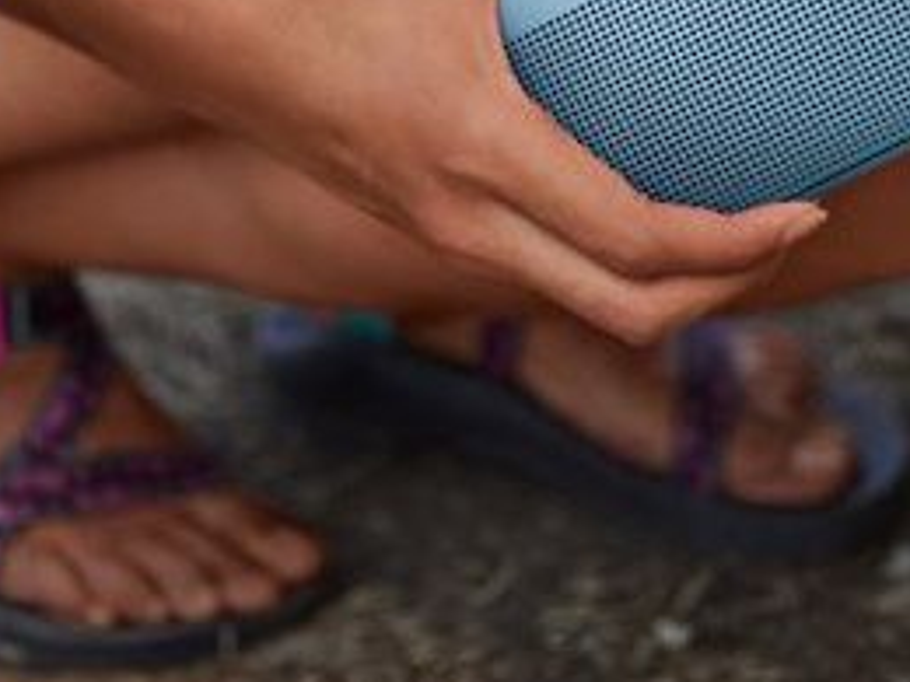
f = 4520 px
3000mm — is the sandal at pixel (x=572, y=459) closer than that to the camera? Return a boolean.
True

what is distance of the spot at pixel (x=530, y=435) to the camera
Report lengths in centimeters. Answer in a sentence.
The camera sees the spot at pixel (x=530, y=435) at a depth of 148.1cm.

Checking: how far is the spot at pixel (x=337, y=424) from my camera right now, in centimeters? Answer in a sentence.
Along the camera's viewing axis, the spot at pixel (x=337, y=424) is 153.9cm out.

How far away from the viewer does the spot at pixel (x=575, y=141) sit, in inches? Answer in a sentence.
From the lens, the spot at pixel (x=575, y=141) is about 43.2in away.

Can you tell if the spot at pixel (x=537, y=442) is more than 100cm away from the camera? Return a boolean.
True

